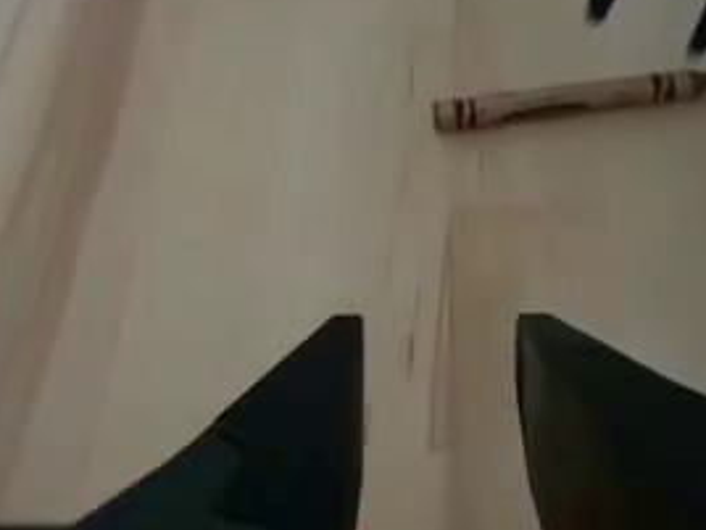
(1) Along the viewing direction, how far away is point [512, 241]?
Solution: approx. 24.3 cm
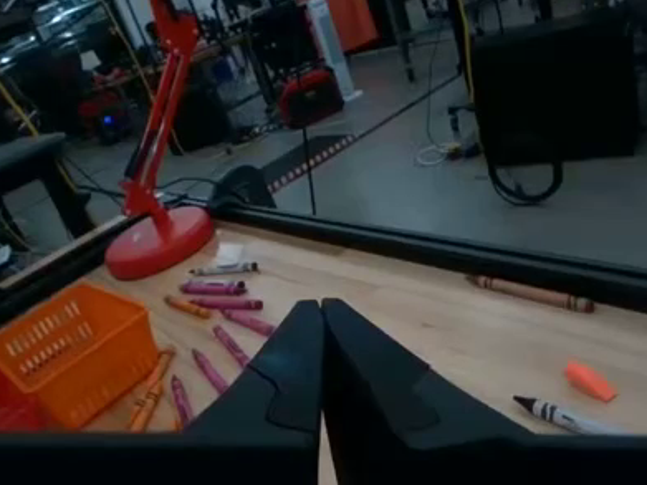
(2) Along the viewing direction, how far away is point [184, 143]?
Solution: approx. 471.4 cm
